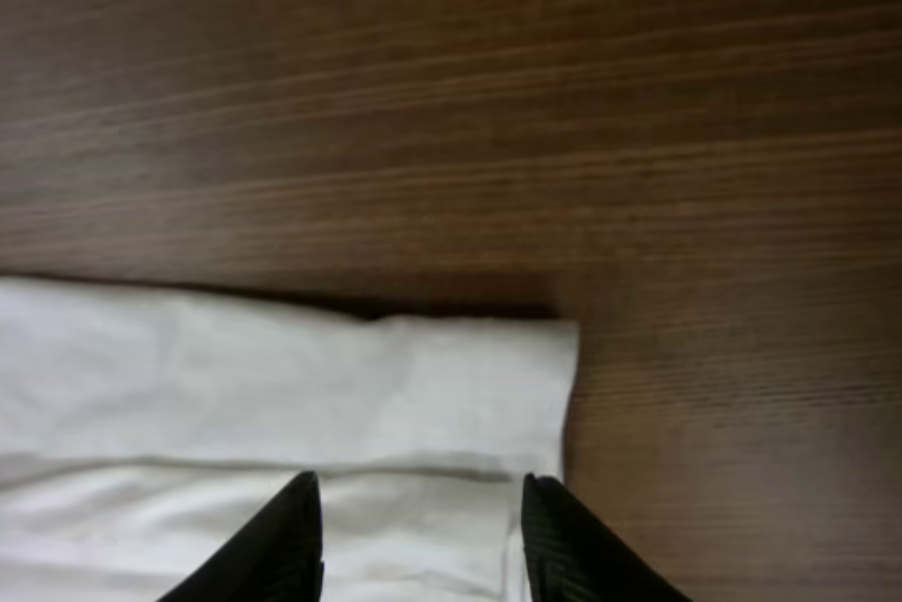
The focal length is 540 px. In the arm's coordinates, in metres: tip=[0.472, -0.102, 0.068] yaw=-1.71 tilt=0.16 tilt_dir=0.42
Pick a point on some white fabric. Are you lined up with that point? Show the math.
White fabric: pixel (122, 408)
Going straight down, the gripper lands at: (456, 341)
Error right in the picture: about -0.119 m
Error up in the picture: about -0.033 m
Picture right, in the arm's axes = (cos(yaw), sin(yaw)) = (cos(-1.71), sin(-1.71)) = (-0.139, -0.990)
Picture up, in the arm's axes = (-sin(yaw), cos(yaw)) = (0.990, -0.139)
Move = error right * picture right + error up * picture up = -0.119 * (-0.139, -0.990) + (-0.033) * (0.990, -0.139) = (-0.016, 0.122) m
Goal = tip + move = (0.472, -0.102) + (-0.016, 0.122) = (0.456, 0.020) m
Distance to move = sqrt((-0.016)^2 + 0.122^2) = 0.123 m
Lined up (within 0.02 m)? 0.123 >= 0.02, so no
